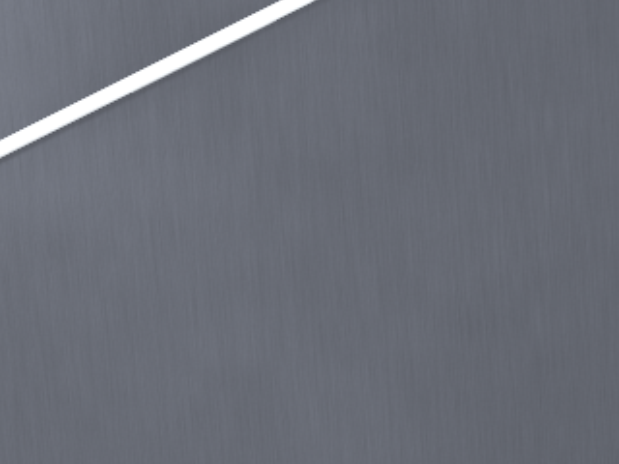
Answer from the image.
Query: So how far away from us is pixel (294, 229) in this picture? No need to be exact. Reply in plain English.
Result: I'd say 23 cm.
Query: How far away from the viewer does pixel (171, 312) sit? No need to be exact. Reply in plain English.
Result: 23 cm or so.
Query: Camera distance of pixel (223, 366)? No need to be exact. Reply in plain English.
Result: Looks like 24 cm.
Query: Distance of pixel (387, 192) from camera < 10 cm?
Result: No
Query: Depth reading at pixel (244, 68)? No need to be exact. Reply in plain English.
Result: It's roughly 23 cm from the lens.
